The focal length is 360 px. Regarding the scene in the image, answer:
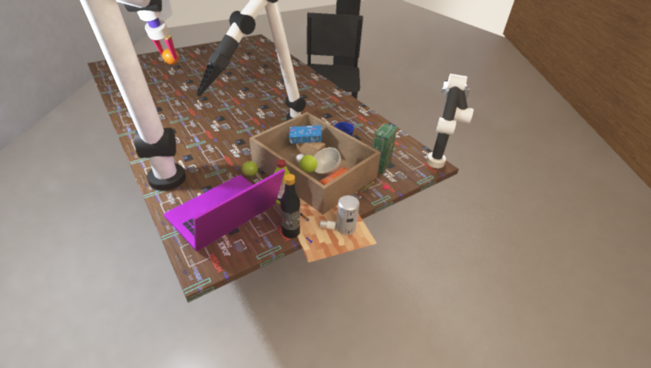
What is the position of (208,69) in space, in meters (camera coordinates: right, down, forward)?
(-0.418, -0.410, 1.297)

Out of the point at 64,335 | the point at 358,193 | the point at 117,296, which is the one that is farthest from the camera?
the point at 117,296

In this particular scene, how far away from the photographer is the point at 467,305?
6.081 feet

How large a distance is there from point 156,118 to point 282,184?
0.45 metres

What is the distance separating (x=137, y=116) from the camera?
1116 millimetres

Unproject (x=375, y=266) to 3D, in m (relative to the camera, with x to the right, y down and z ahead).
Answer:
(0.275, 0.458, 2.015)

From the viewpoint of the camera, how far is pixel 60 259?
6.448 ft

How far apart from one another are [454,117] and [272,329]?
124.2cm

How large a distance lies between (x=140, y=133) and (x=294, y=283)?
3.598 feet

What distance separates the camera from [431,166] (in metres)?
1.49

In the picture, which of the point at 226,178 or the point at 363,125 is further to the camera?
the point at 363,125

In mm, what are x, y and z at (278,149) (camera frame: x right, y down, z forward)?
(-197, -143, 1518)

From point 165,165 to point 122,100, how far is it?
2.540 feet

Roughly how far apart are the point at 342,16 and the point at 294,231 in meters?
2.10

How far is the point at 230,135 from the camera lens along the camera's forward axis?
1.61m

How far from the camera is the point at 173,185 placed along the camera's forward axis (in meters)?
1.31

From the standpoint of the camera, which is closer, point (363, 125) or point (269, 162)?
point (269, 162)

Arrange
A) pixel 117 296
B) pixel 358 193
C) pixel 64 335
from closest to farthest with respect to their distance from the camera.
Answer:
pixel 358 193 → pixel 64 335 → pixel 117 296

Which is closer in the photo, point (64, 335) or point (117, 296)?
point (64, 335)

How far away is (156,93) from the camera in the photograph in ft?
6.16

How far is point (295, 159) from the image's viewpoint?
1.49m

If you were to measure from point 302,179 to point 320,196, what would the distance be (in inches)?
3.63

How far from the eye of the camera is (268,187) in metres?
1.14
